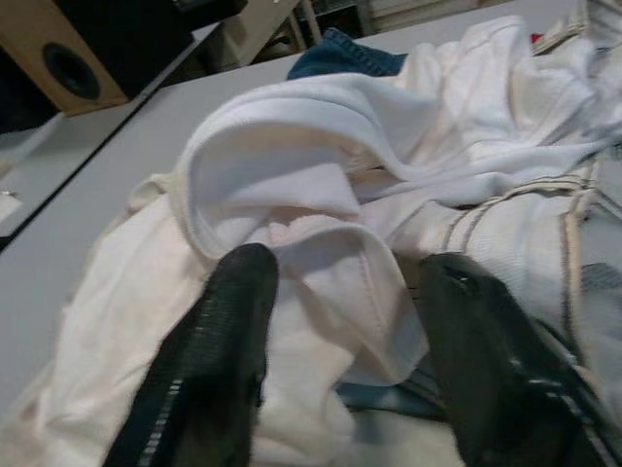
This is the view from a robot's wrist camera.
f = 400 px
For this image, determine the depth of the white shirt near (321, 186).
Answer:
123mm
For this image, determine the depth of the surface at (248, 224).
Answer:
116mm
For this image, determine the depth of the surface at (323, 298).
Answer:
112mm
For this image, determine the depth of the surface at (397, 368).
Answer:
119mm
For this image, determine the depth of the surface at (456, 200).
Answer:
148mm
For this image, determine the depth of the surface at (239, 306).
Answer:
71mm
